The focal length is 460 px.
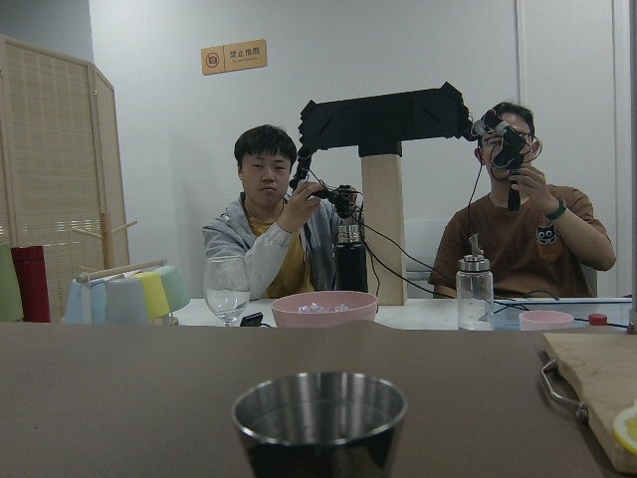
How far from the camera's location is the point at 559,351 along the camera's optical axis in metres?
0.44

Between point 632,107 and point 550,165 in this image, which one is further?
point 550,165

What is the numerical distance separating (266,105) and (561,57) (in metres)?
1.53

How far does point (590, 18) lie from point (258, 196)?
73.45 inches

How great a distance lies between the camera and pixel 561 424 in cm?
33.5

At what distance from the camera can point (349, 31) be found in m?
2.48

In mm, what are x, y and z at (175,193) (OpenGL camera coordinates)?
(-877, 293, -2834)

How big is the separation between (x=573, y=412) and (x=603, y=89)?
231.1 centimetres

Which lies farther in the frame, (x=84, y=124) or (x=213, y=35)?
(x=213, y=35)

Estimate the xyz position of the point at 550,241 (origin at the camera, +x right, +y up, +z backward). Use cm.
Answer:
(72.1, 0.0, -143.9)

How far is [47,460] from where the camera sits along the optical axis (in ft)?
1.07

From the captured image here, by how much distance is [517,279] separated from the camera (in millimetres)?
1481

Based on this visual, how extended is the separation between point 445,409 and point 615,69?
237.4cm

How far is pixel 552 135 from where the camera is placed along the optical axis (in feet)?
7.35

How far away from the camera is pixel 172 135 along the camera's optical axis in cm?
280.9

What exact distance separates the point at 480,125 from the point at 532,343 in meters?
0.76

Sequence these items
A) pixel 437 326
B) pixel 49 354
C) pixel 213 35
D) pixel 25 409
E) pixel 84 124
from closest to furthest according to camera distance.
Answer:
1. pixel 25 409
2. pixel 49 354
3. pixel 437 326
4. pixel 84 124
5. pixel 213 35

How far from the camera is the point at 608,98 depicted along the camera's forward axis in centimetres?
216.3

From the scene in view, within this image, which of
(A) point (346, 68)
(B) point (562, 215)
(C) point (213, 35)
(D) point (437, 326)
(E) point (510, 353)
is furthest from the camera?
(C) point (213, 35)

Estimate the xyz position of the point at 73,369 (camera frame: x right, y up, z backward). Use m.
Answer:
(-0.280, -0.146, -0.525)

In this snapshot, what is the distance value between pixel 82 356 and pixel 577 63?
2.43 metres

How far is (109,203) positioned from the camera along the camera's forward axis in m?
2.08

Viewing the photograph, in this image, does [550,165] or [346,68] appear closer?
[550,165]
